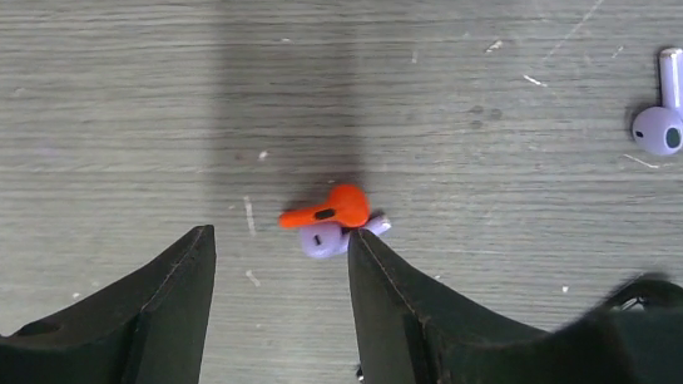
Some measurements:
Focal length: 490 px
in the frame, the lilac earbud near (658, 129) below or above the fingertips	above
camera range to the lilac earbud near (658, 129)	152mm
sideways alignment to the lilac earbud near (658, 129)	118mm to the right
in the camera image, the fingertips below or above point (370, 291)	above
